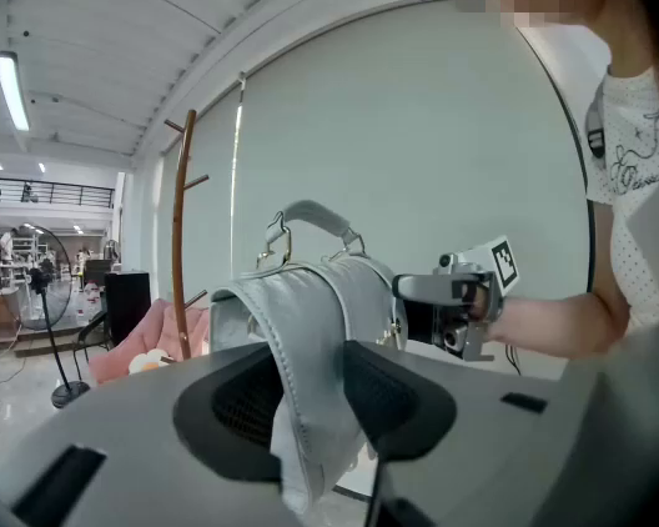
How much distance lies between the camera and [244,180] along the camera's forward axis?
100.6 cm

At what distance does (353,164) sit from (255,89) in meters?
1.04

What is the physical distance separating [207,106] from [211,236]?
126.7 cm

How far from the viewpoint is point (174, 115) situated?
4.033ft

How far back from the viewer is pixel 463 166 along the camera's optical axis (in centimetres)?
55.3

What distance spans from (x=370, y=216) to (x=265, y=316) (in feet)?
2.25

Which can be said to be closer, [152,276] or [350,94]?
[350,94]

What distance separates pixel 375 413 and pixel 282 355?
5.1 centimetres

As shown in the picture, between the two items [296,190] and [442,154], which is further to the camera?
[296,190]

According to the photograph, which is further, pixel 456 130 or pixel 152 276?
pixel 152 276

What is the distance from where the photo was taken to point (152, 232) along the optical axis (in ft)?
5.75

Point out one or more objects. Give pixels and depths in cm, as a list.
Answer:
- wooden coat rack [177,237]: 47.1 cm

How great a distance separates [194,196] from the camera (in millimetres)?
1299

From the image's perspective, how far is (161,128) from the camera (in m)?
1.35

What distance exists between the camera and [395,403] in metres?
0.06

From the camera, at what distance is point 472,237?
1.859 feet

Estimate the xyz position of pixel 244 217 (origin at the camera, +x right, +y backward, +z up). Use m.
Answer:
(-0.499, -1.010, 0.265)

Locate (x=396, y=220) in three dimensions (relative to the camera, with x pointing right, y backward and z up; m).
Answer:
(0.250, -0.674, 0.157)
